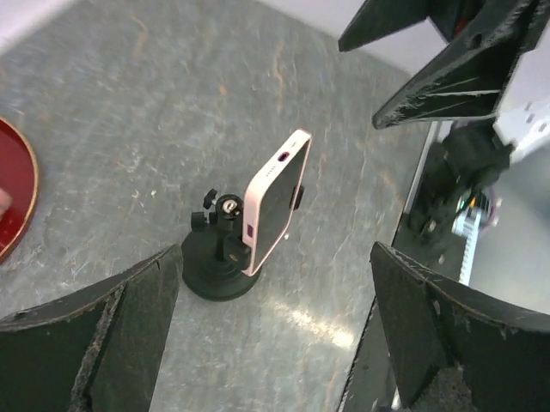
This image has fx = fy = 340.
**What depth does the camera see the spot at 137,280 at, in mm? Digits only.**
103

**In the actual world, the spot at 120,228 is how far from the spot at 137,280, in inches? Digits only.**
15.5

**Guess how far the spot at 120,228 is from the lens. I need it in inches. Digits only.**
18.0

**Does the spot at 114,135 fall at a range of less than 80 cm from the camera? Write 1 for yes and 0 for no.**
1

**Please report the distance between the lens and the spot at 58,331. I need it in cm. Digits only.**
6.7

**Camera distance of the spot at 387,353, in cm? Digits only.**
44.7

